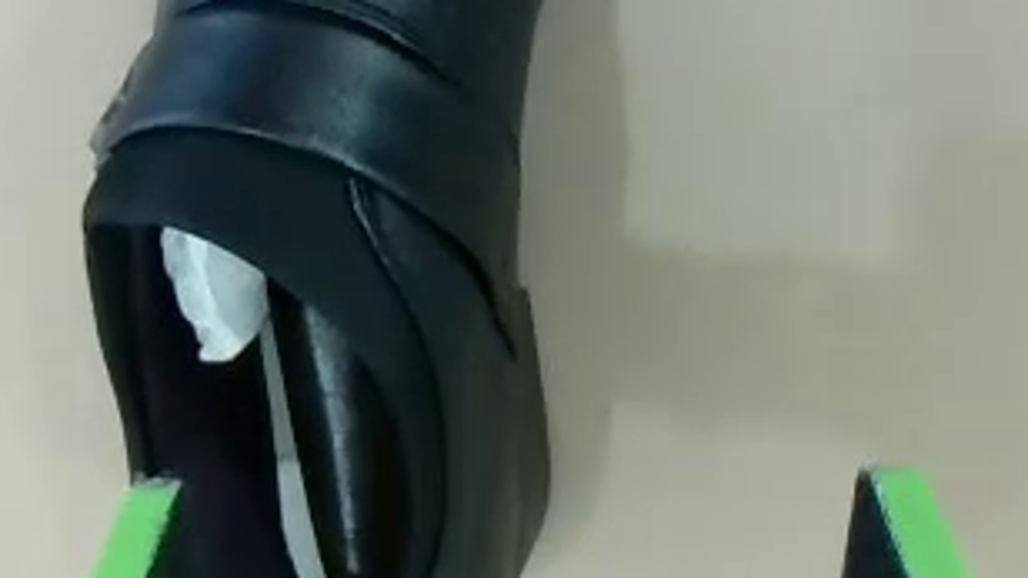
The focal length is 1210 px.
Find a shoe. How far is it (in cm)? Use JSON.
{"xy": [318, 108], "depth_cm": 19.3}
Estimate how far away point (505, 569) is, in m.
0.23
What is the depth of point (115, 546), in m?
0.12
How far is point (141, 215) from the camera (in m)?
0.19
